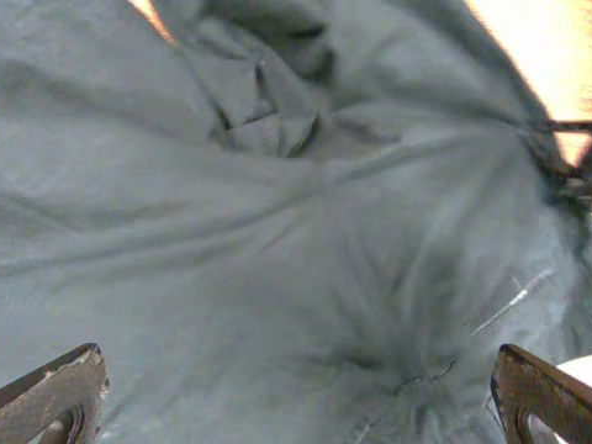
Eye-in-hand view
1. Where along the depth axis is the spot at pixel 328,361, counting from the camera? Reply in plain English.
Close to 30.0 centimetres.
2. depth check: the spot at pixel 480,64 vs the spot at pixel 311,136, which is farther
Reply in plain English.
The spot at pixel 480,64 is more distant.
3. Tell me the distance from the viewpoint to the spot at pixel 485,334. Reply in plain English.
Estimated at 35.6 centimetres.
